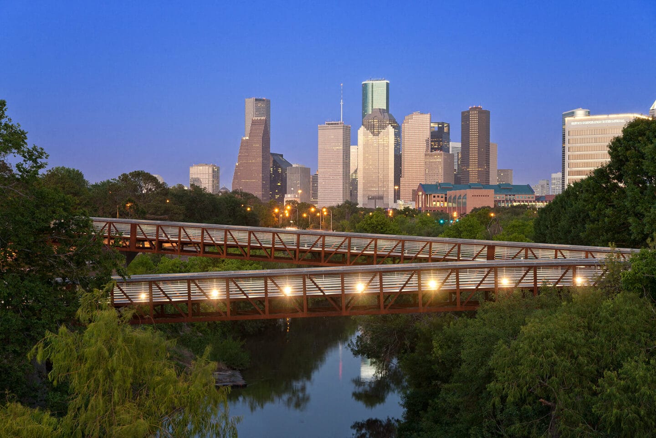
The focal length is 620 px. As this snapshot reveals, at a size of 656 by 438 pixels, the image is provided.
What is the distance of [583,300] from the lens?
23.9m

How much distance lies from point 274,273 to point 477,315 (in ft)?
30.9

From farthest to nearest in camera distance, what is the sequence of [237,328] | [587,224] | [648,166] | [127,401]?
1. [237,328]
2. [587,224]
3. [648,166]
4. [127,401]

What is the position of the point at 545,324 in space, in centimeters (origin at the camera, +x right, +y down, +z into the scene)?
(753, 366, 2162)

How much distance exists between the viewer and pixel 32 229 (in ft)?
70.2

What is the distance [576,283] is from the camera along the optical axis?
99.7 ft

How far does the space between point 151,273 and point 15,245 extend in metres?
36.2

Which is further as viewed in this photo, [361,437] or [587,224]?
[587,224]

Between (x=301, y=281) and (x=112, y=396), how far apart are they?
1630 centimetres

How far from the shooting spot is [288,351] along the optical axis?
51.1 meters

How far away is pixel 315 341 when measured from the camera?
54.0 m

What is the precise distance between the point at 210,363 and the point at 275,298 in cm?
1242

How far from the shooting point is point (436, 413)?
28.6 m

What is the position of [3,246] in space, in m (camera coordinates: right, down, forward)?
(-11.02, 0.94, 21.17)

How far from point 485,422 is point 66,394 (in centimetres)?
1431

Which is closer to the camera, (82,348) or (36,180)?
(82,348)

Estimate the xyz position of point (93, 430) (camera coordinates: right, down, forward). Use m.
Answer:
(-5.53, 4.97, 14.69)

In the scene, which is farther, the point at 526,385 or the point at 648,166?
the point at 648,166

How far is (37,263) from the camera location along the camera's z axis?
2202 cm

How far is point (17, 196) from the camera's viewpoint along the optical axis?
2252cm

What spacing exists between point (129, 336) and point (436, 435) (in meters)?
15.5

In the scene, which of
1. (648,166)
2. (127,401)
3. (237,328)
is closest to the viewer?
(127,401)

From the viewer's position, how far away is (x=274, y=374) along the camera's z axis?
147 ft
